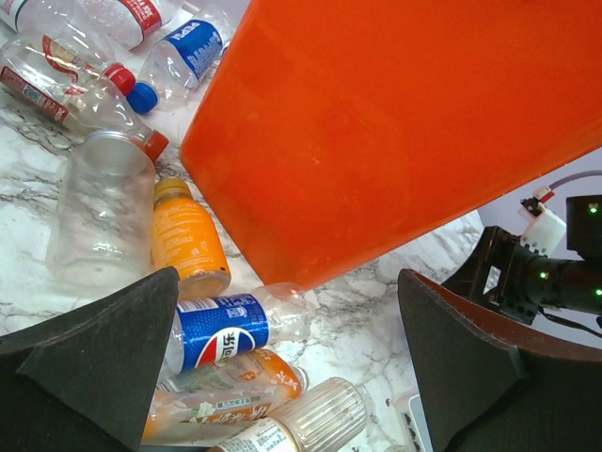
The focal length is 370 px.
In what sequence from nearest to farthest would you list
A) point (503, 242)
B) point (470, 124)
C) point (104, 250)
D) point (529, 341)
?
point (529, 341) < point (470, 124) < point (104, 250) < point (503, 242)

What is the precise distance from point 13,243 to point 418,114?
322 mm

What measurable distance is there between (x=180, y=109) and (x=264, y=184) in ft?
0.647

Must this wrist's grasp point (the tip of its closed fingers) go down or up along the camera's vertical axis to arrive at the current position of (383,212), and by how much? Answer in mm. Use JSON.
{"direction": "up", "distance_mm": 33}

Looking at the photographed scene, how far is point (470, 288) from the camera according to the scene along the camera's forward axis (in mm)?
466

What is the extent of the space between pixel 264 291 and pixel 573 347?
29.9cm

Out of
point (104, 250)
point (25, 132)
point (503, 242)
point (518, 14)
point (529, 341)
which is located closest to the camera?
point (529, 341)

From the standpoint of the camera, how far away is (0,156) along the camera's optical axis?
1.028 ft

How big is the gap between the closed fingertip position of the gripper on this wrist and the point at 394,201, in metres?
0.154

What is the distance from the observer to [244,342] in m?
0.310

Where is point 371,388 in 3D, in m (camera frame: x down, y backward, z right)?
(0.190, -0.442, 0.081)

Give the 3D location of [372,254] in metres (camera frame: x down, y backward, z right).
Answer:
(0.021, -0.321, 0.059)

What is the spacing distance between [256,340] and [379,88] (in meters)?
0.223

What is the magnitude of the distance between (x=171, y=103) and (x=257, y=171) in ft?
0.620

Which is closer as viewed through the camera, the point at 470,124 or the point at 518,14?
the point at 518,14

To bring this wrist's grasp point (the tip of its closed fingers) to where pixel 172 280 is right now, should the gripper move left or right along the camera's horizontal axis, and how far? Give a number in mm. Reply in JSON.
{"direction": "left", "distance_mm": 45}

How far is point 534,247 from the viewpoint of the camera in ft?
1.527

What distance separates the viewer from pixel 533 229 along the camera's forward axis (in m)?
0.462

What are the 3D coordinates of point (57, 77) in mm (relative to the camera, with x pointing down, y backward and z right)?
(-137, -325, -220)

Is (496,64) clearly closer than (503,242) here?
Yes

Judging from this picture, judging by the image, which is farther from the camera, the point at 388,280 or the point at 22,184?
the point at 388,280

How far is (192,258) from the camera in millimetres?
310

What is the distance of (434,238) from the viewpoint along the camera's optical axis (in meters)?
0.705

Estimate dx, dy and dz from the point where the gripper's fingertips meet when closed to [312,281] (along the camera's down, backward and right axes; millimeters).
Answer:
(33, -229, 16)

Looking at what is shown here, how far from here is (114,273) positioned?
0.956 feet

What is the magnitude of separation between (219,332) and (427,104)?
0.746ft

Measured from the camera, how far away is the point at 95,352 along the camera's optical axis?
9.0 cm
